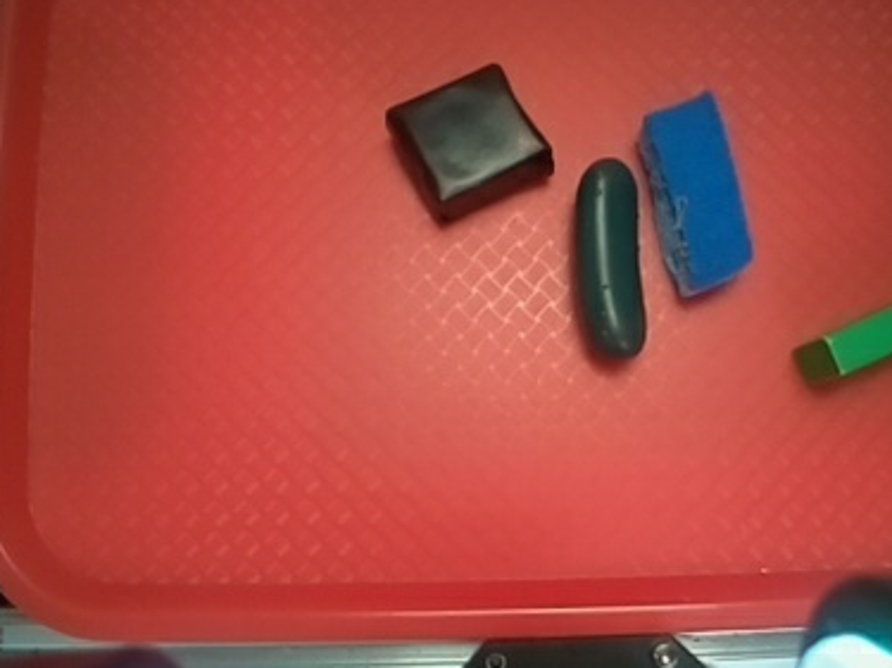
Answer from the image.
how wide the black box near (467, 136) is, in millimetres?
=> 48 millimetres.
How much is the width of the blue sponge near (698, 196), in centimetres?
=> 3 centimetres.
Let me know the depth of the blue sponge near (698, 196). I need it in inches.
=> 11 inches.
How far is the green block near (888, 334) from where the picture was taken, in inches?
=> 11 inches.
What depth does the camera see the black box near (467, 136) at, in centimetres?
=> 29 centimetres.
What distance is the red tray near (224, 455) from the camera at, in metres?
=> 0.29 metres.
